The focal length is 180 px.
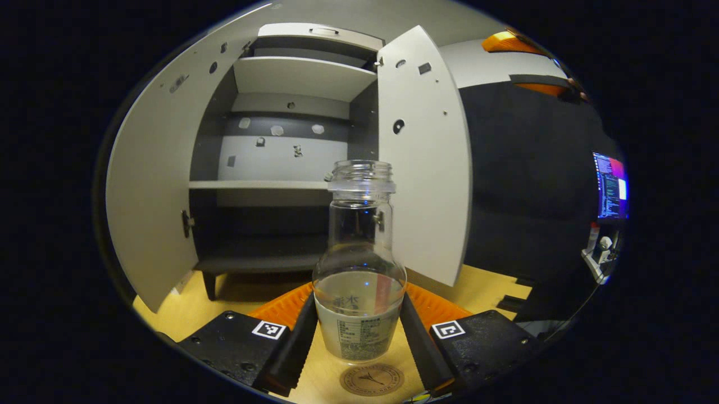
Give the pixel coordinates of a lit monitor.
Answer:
(610, 185)

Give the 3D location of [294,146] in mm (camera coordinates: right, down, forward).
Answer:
(-231, -239, 587)

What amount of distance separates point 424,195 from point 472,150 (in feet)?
3.36

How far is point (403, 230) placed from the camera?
358 mm

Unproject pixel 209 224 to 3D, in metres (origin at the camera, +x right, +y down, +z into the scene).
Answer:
(-0.416, 0.063, 0.374)

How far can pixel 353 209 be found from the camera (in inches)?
3.77

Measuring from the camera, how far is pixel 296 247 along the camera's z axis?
1.503 feet

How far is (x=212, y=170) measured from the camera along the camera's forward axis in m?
0.41

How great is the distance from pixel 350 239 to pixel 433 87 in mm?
360

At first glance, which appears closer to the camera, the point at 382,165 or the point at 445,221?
the point at 382,165

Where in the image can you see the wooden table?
[185, 303]

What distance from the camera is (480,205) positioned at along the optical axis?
102.0 centimetres

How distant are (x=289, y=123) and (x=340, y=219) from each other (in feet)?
2.08

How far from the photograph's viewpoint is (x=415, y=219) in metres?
0.33

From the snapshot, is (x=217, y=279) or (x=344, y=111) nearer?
(x=217, y=279)

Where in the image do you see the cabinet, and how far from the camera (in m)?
(281, 163), 0.574 m

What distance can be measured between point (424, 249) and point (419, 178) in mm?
151

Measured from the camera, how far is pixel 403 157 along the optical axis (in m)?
0.36

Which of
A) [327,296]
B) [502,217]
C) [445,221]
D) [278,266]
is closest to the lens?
[327,296]

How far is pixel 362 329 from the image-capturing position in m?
0.09

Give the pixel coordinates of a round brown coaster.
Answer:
[372,379]
